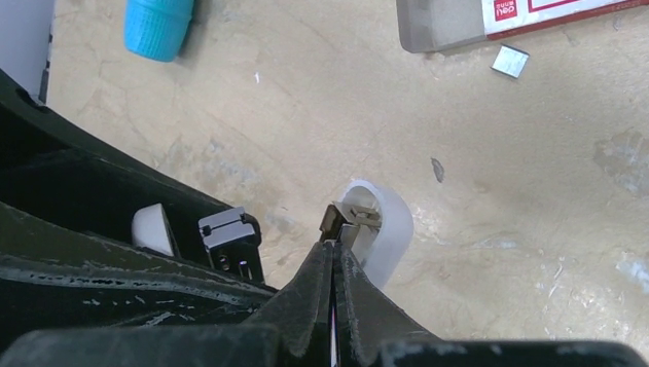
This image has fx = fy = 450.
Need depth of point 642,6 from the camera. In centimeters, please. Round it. 19 centimeters.
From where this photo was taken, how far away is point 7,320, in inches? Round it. About 4 inches.
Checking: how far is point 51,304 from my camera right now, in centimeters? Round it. The depth is 9 centimeters.
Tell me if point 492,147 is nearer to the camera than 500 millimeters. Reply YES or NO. YES
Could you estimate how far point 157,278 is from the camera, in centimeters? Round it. The camera is 10 centimeters from point 157,278.
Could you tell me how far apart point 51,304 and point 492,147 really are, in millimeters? Around 206 millimeters.
